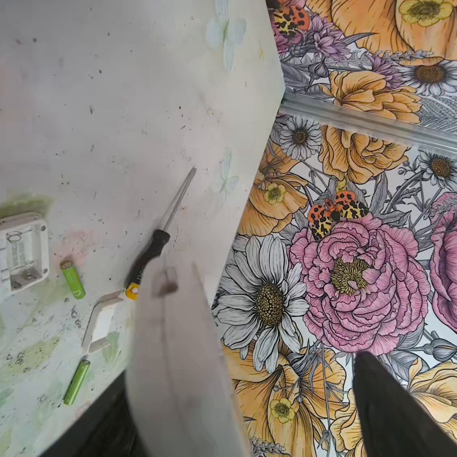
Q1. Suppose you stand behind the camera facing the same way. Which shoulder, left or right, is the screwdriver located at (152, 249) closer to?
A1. Left

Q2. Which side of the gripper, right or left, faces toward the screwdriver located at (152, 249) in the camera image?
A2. Left

